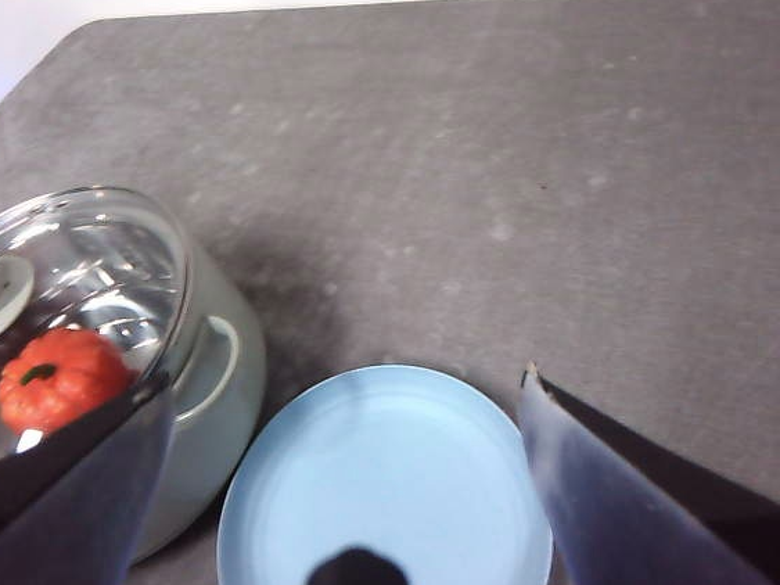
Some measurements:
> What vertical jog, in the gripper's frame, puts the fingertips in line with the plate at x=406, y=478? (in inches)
7.8 in down.
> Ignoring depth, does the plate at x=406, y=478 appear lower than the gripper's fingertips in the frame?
Yes.
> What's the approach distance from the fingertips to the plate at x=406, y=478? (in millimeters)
209 mm.
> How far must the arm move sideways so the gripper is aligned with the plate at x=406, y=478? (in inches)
1.5 in right.
